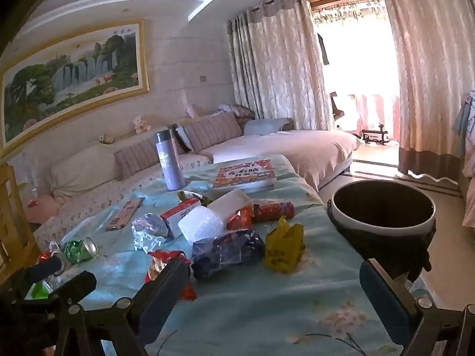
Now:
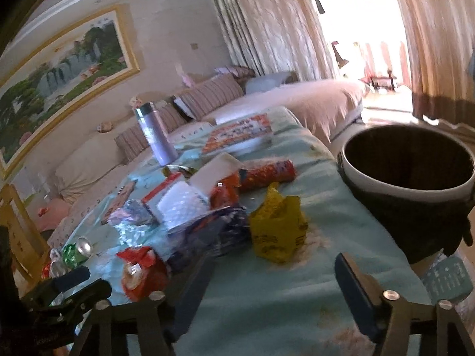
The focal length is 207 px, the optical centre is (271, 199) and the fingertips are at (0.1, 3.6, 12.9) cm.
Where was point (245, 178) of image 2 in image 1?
[256, 211]
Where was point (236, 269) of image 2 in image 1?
[250, 274]
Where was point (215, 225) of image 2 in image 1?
[238, 240]
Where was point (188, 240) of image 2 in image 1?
[217, 249]
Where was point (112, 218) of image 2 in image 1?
[136, 225]
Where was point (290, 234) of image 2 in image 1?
[294, 252]
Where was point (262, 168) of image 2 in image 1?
[269, 205]
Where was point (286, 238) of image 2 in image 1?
[291, 254]
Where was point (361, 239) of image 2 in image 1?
[342, 259]
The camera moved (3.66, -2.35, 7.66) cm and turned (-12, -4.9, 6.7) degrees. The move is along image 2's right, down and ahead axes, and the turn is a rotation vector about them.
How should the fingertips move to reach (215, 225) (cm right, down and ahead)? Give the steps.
In image 1: (238, 240)
Lens distortion: small
With the camera's turn undone = (238, 240) rotated by (12, 4.9, -6.7) degrees = (259, 198)
Parallax in x = 259 - 215 = 44 px
Pixels from centre = 259 - 271 = -12 px
Depth = (focal length · move right - pixels from centre · move ahead) / parallax = (207 · 3.66 - (-12) · 7.66) / 44 = (757.62 - (-91.92)) / 44 = 849.54 / 44 = 19.3 cm
Right of the camera ≈ -5.5 cm
Down from the camera ≈ 2.5 cm
Offset = (right, down, depth) - fingertips = (-5.5, 2.5, 19.3) - (0.1, 3.6, 12.9) = (-5.6, -1.1, 6.4) cm
Between the fingers? no
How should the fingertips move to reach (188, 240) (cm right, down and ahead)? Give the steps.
In image 1: (217, 249)
Lens distortion: small
With the camera's turn undone = (217, 249) rotated by (12, 4.9, -6.7) degrees = (240, 209)
Parallax in x = 240 - 188 = 52 px
Pixels from centre = 240 - 271 = -31 px
Depth = (focal length · move right - pixels from centre · move ahead) / parallax = (207 · 3.66 - (-31) · 7.66) / 52 = (757.62 - (-237.46)) / 52 = 995.08 / 52 = 19.1 cm
Right of the camera ≈ -8.2 cm
Down from the camera ≈ 4.1 cm
Offset = (right, down, depth) - fingertips = (-8.2, 4.1, 19.1) - (0.1, 3.6, 12.9) = (-8.3, 0.5, 6.2) cm
Between the fingers? no
